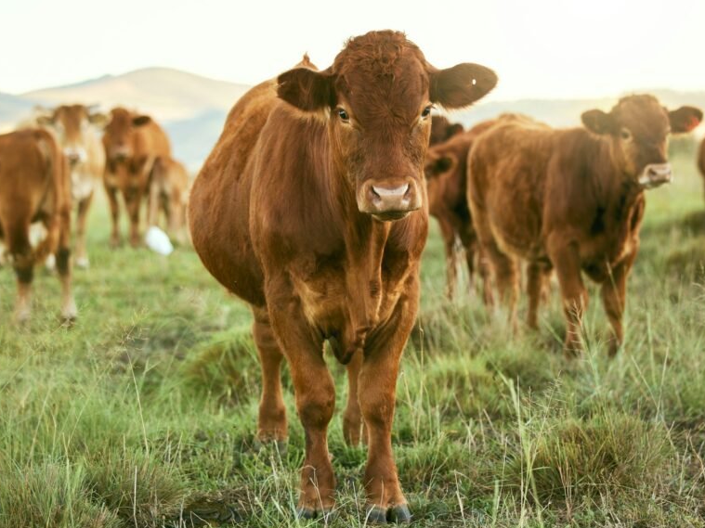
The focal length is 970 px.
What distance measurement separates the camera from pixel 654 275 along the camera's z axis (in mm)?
10335

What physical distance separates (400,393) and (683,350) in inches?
74.8

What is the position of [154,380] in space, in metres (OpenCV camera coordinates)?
(-1.44, 0.85, 7.09)

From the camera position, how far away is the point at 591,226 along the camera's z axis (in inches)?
306

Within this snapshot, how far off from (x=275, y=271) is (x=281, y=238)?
16 centimetres

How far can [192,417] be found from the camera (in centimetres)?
601

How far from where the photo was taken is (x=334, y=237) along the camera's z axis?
14.4ft

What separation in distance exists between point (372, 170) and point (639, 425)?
2032 millimetres

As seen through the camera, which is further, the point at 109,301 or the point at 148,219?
the point at 148,219

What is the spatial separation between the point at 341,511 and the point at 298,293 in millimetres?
1030

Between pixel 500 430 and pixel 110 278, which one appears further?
pixel 110 278

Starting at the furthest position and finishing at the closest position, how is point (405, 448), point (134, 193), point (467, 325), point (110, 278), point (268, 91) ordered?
point (134, 193) > point (110, 278) > point (467, 325) > point (268, 91) > point (405, 448)

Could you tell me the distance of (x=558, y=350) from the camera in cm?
794

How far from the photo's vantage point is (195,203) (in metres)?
6.08

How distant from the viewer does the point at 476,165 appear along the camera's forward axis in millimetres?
9961

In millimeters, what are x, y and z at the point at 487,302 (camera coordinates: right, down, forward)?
(1428, 413, 10306)

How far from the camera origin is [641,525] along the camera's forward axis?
4.22m

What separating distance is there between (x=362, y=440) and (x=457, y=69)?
2.26m

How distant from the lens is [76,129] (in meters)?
15.1

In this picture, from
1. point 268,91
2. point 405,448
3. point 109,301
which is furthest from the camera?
point 109,301

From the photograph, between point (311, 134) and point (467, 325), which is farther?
point (467, 325)

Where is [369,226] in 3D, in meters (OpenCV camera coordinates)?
(0.07, -0.16, 4.32)

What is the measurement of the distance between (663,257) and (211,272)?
23.3 ft
